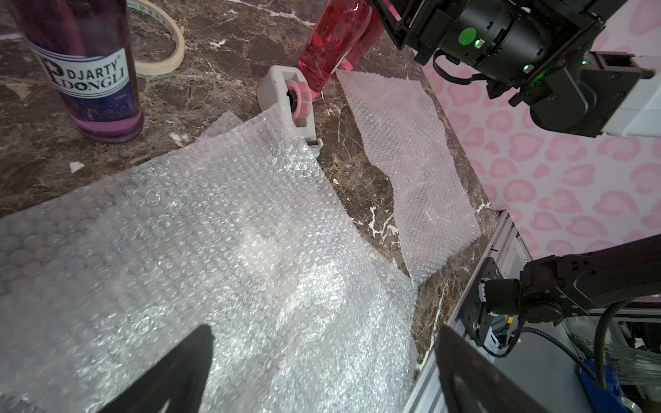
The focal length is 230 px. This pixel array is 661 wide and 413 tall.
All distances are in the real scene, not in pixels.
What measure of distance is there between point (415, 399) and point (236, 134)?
0.41 m

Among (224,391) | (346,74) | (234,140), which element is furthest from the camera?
(346,74)

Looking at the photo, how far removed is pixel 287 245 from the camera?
0.937 ft

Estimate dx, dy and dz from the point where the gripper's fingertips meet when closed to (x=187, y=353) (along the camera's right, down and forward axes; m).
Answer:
(-0.044, -0.005, -0.020)

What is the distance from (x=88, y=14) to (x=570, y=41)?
1.177ft

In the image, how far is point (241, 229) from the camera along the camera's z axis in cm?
26.3

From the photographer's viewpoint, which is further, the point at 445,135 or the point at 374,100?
the point at 445,135

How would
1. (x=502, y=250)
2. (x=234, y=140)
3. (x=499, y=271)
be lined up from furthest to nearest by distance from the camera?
1. (x=502, y=250)
2. (x=499, y=271)
3. (x=234, y=140)

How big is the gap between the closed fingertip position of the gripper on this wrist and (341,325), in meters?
0.22

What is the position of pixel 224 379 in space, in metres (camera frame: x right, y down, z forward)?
(-0.092, 0.152, 0.217)

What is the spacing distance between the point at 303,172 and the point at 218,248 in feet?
0.47

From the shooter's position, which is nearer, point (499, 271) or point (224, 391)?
point (224, 391)

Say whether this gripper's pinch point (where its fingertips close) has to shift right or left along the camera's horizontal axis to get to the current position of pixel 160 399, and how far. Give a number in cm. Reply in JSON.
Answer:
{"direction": "left", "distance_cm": 4.5}

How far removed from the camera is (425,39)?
22.6 centimetres

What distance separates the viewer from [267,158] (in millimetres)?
301

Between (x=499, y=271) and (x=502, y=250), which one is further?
(x=502, y=250)

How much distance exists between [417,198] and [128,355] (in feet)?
1.50

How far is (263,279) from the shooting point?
26.0cm

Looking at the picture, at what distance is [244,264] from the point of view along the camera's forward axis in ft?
0.83

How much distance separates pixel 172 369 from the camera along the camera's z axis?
0.224 ft

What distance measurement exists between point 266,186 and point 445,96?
666 millimetres

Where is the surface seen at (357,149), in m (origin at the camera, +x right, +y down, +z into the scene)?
(0.061, -0.093, 0.408)

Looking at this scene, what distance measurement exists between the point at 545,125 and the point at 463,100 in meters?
0.52

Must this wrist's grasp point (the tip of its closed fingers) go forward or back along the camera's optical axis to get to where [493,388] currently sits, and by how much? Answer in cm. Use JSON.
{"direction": "back", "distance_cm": 3.0}

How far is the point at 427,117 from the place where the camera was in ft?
1.81

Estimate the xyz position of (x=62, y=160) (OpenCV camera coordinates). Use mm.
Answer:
(-225, -37, 199)

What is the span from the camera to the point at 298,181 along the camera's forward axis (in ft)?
1.05
